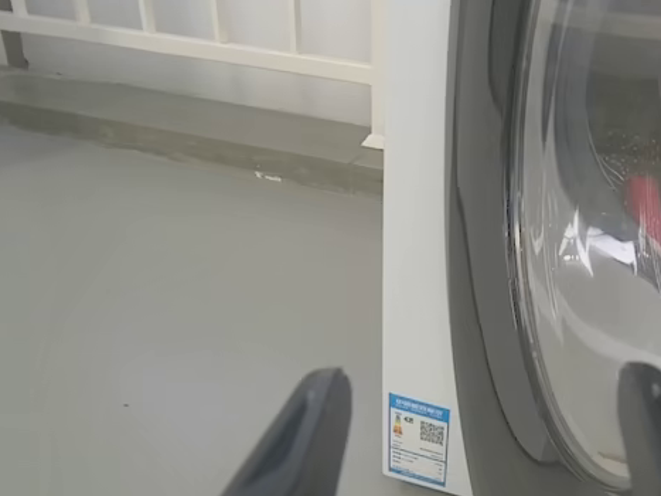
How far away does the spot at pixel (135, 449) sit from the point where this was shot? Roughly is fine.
Close to 0.84 m.
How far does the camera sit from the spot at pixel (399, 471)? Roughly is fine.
Looks like 0.72 m.
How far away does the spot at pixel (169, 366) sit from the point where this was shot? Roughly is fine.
It's about 0.98 m away.
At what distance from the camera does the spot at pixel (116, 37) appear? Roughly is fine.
Roughly 1.56 m from the viewpoint.
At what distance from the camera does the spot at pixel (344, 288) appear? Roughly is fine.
1.12 m, roughly.
